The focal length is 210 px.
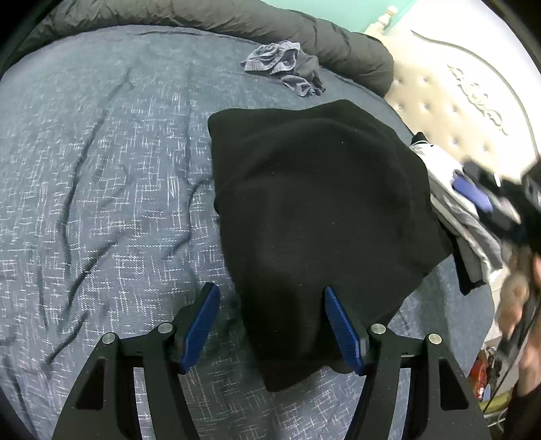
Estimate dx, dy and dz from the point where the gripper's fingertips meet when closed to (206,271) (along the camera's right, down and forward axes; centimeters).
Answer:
(-4.8, -0.4, 2.2)

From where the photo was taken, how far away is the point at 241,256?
121 mm

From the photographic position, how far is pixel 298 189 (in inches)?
5.11

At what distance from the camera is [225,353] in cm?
13.2

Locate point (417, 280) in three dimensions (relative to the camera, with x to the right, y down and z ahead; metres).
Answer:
(0.116, 0.038, 0.136)

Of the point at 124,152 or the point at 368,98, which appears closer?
the point at 124,152

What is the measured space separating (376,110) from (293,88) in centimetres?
37.3

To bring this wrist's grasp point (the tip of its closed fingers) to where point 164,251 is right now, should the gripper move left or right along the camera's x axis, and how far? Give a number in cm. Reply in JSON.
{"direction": "left", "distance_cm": 7.8}

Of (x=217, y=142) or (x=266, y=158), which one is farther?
(x=217, y=142)

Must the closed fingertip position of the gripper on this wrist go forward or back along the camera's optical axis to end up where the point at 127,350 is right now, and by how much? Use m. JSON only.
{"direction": "back", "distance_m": 0.071}

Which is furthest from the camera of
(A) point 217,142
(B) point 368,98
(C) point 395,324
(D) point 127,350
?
(B) point 368,98

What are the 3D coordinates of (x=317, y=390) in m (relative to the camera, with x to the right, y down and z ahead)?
(0.040, 0.135, 0.140)

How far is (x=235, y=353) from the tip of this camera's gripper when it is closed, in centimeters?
5.9

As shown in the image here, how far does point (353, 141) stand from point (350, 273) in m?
0.092

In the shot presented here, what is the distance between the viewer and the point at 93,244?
0.115 m

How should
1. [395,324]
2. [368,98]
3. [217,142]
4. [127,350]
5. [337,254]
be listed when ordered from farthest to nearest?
[368,98]
[395,324]
[217,142]
[337,254]
[127,350]

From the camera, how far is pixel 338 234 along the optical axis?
12.7 cm

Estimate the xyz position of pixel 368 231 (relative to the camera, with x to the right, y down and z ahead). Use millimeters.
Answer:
(66, 0, 132)

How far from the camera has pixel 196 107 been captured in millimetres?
220

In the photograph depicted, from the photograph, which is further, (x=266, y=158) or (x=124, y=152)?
(x=124, y=152)

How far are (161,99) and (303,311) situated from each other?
27.7 centimetres

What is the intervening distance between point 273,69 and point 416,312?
0.484 metres

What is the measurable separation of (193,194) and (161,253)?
0.190 feet

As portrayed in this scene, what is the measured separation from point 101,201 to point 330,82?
0.659 m

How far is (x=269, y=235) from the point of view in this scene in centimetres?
11.8

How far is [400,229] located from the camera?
136 millimetres

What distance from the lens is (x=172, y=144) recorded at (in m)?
0.180
